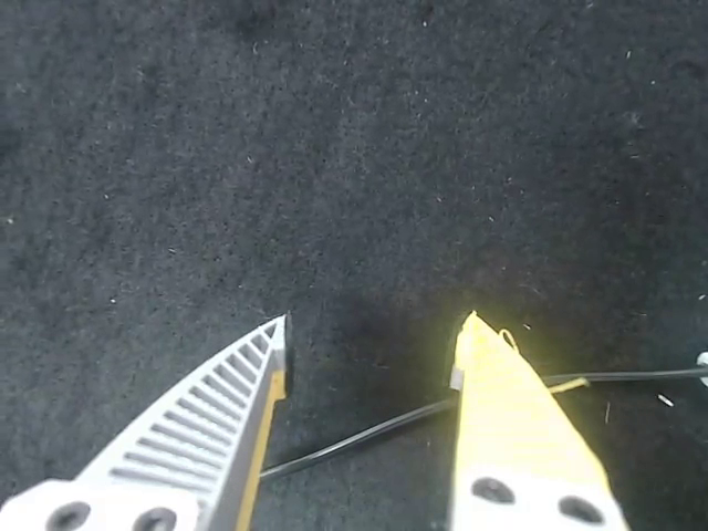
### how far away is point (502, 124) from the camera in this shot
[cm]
14.7 cm.

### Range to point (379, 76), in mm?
147 mm.

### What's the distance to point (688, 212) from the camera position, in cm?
14.6 cm.

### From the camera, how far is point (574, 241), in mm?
145 mm.

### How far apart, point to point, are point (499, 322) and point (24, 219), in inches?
5.6 in.

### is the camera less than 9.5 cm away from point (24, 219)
No.

